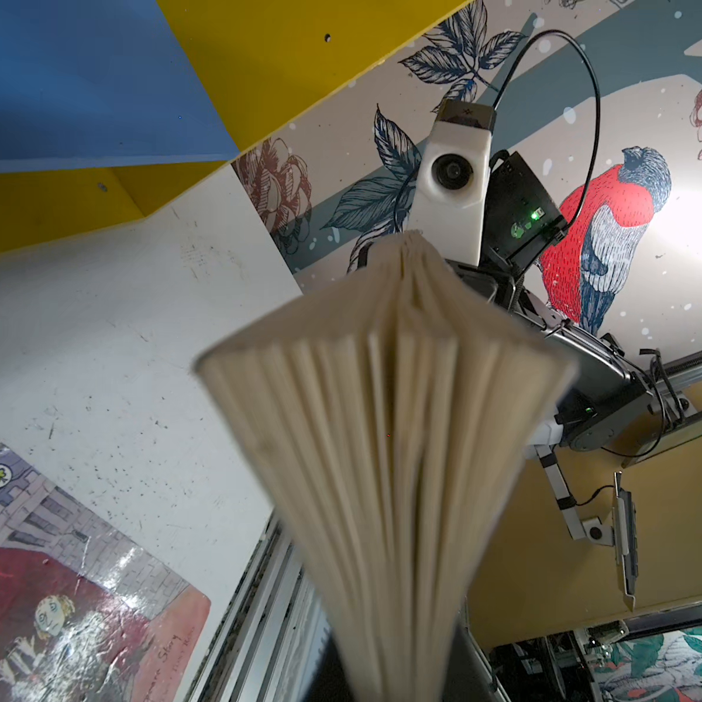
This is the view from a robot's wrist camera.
Along the tool axis, the whole Hamlet book at (6, 598) sits beyond the tool tip by 8.2 centimeters.
Taken left-right from the claw, the whole Hamlet book at (6, 598) is located 21.9 centimeters left.
Aligning the fingers with the whole Hamlet book at (6, 598), as seen in the wrist camera, takes a vertical move of 13.6 centimeters down.
